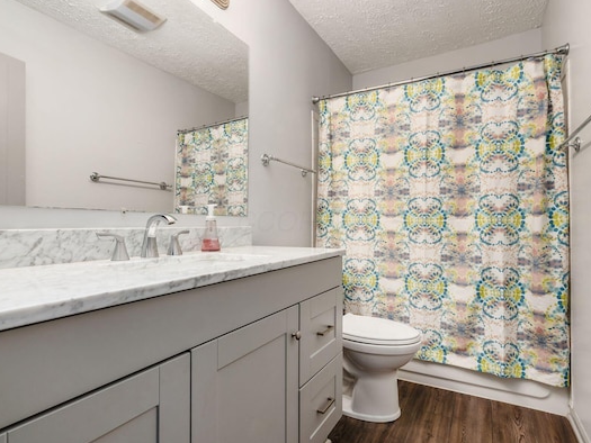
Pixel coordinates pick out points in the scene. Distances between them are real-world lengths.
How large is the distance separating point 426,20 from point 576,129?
124cm

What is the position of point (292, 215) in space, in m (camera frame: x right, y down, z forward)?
(-0.02, -0.04, 2.12)

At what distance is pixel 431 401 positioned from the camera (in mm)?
1814

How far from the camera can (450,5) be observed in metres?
1.97

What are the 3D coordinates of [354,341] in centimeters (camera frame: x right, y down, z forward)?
(29, 58, 160)

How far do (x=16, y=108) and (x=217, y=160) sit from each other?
0.75 metres

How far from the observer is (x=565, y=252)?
1.59 m

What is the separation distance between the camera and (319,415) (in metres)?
1.28

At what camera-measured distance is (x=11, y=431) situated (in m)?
0.46

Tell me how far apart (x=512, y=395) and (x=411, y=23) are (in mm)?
2322

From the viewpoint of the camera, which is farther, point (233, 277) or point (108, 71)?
point (108, 71)

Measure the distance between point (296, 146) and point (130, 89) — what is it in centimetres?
112

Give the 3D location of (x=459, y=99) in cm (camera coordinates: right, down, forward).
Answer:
(95, -71, 189)

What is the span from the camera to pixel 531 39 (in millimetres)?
2165

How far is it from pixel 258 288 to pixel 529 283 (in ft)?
5.00

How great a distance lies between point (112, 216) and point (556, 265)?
78.4 inches

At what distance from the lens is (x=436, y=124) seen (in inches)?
76.6

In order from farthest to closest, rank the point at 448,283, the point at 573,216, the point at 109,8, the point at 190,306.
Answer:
the point at 448,283 > the point at 573,216 > the point at 109,8 > the point at 190,306

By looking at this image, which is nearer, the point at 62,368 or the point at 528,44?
the point at 62,368

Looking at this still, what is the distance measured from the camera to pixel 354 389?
1713 mm

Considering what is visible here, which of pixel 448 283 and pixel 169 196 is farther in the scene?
pixel 448 283

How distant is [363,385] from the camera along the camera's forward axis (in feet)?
5.48

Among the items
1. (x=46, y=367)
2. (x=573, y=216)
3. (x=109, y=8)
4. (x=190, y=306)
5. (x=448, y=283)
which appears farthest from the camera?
(x=448, y=283)
